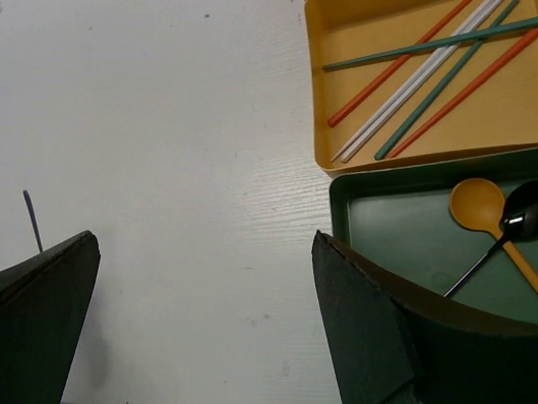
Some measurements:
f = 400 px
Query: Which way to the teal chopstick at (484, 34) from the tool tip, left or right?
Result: Right, that's it.
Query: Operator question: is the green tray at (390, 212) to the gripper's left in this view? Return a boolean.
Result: False
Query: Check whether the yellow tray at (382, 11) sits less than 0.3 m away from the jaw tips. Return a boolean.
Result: False
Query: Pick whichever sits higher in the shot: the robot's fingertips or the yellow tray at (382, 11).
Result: The yellow tray at (382, 11) is higher in the shot.
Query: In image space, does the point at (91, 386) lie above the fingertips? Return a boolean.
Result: False.
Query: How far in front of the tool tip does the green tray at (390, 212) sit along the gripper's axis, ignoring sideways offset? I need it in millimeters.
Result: The green tray at (390, 212) is 143 mm ahead.
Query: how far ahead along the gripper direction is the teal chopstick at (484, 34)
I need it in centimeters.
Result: 26.0 cm forward.
